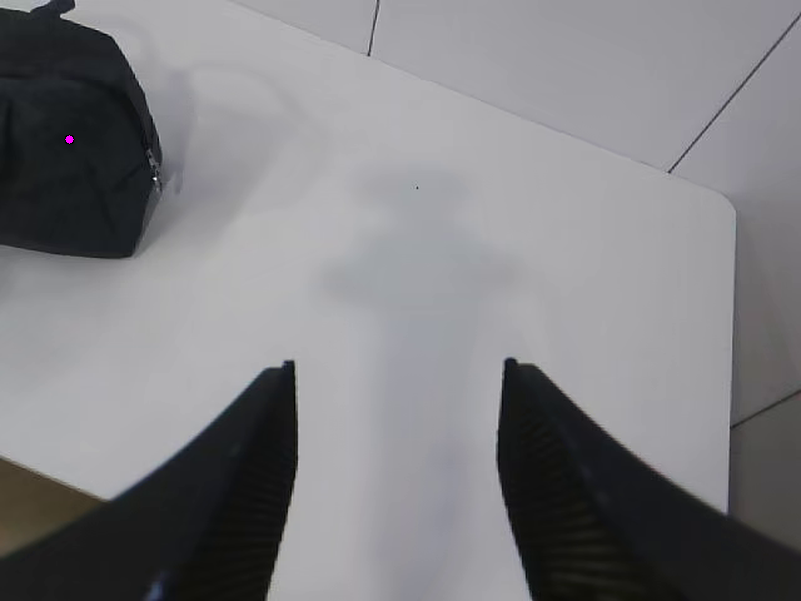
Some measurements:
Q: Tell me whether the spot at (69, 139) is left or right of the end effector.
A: Left.
